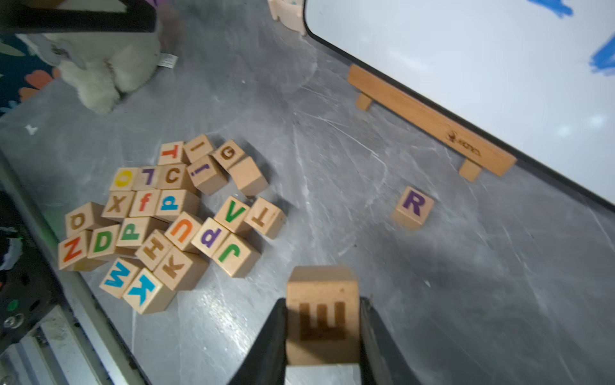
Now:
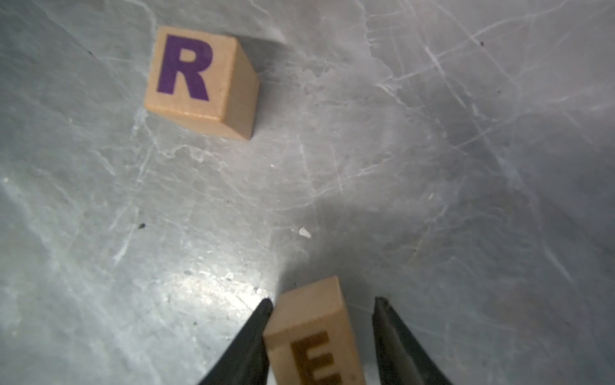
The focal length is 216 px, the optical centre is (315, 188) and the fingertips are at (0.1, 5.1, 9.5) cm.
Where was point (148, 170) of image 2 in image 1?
[366, 224]
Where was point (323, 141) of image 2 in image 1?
[446, 247]
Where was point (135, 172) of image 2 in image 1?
[359, 222]
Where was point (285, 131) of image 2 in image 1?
[430, 234]
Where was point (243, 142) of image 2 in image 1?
[409, 232]
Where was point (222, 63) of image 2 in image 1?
[427, 206]
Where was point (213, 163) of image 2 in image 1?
[394, 233]
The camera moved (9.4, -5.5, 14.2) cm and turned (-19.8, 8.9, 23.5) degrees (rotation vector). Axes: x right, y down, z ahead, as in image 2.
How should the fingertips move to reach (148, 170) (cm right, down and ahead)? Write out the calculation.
Match in image 1: (366, 224)
Lens distortion: small
Without the rotation = (366, 224) rotated by (19.8, -8.9, -23.5) degrees = (327, 134)
Shift in x = 327 - 148 = 179 px
Pixels from centre = 327 - 315 = 12 px
Depth = (focal length × move right - pixels from centre × move ahead) / shift = (216 × 9.4 - 12 × 14.2) / 179 = (2030.4 - 170.4) / 179 = 1860 / 179 = 10.4 cm
Right of the camera = (x - centre x) × depth / focal length = (148 - 315) × 10.4 / 216 = -8.0 cm
Down from the camera = (y - centre y) × depth / focal length = (170 - 188) × 10.4 / 216 = -0.9 cm
Offset = (right, down, depth) - fingertips = (-8.0, -0.9, 10.4) - (0.1, 5.1, 9.5) = (-8.1, -6.0, 0.9) cm
If I closed now, would that point be between the fingertips? no
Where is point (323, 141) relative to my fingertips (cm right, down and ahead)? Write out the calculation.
Match in image 1: (446, 247)
Lens distortion: small
Without the rotation = (446, 247) rotated by (19.8, -8.9, -23.5) degrees = (402, 125)
Shift in x = 402 - 323 = 79 px
Pixels from centre = 402 - 315 = 87 px
Depth = (focal length × move right - pixels from centre × move ahead) / shift = (216 × 9.4 - 87 × 14.2) / 79 = (2030.4 - 1235.4) / 79 = 795 / 79 = 10.1 cm
Right of the camera ≈ 0.4 cm
Down from the camera ≈ -2.0 cm
Offset = (right, down, depth) - fingertips = (0.4, -2.0, 10.1) - (0.1, 5.1, 9.5) = (0.3, -7.1, 0.6) cm
If I closed now, would that point be between the fingertips? no
